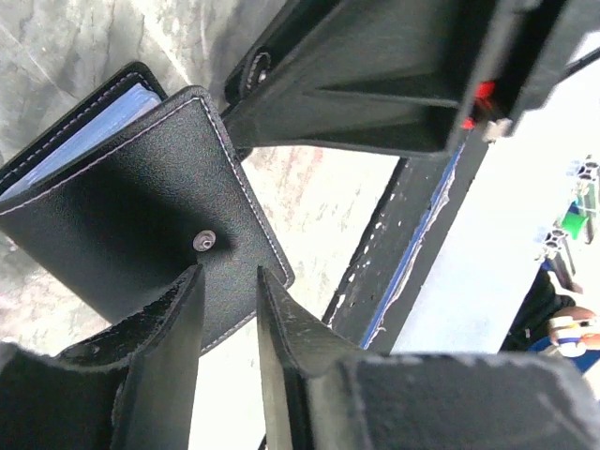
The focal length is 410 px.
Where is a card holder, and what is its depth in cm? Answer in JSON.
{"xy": [113, 203], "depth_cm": 12.4}
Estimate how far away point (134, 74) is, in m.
0.140
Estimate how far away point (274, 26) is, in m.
0.146
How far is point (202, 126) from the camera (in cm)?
12.5
